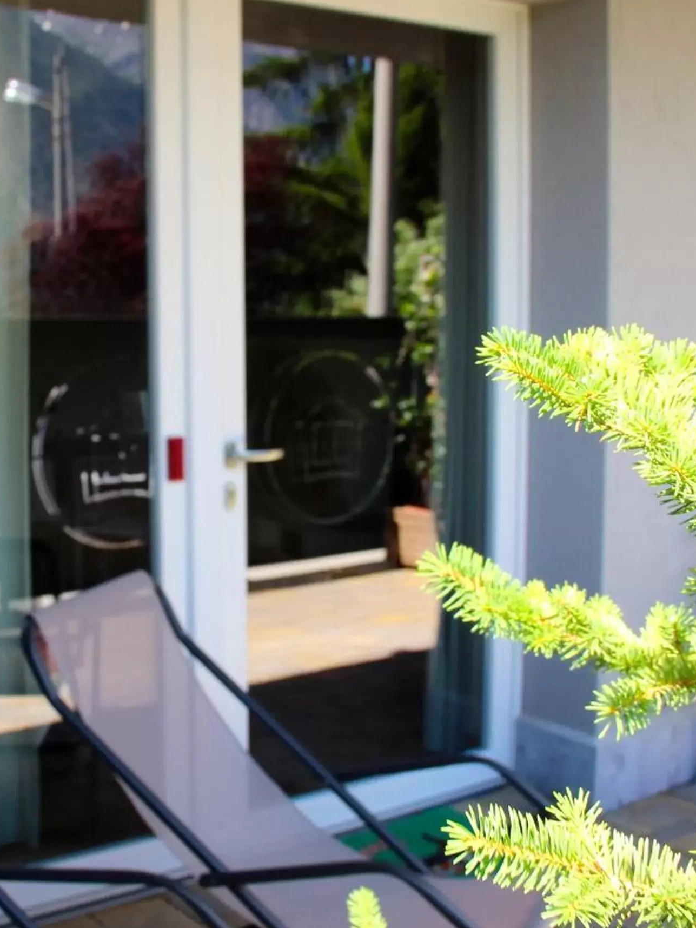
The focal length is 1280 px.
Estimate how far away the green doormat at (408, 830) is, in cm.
398.4
